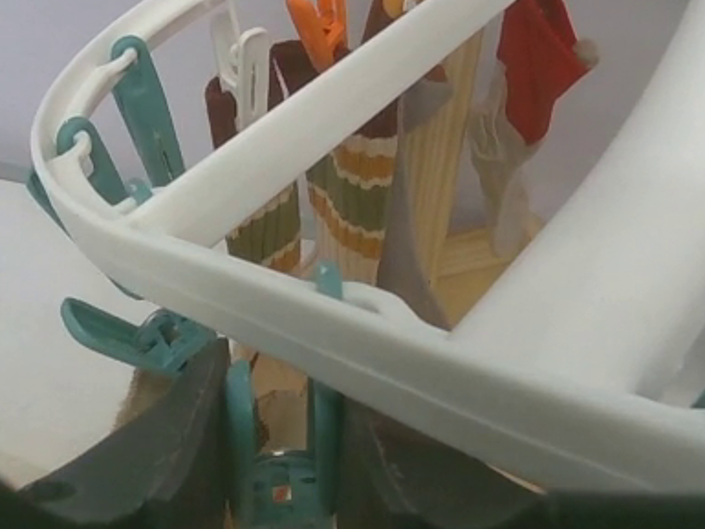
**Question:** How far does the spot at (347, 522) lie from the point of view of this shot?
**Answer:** About 10.7 centimetres

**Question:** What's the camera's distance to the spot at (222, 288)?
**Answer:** About 12.0 centimetres

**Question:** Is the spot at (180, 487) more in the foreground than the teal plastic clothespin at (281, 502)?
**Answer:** Yes

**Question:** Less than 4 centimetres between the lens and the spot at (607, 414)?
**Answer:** No

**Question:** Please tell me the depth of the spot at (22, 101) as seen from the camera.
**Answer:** About 71.6 centimetres

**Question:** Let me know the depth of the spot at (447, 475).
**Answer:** About 8.3 centimetres

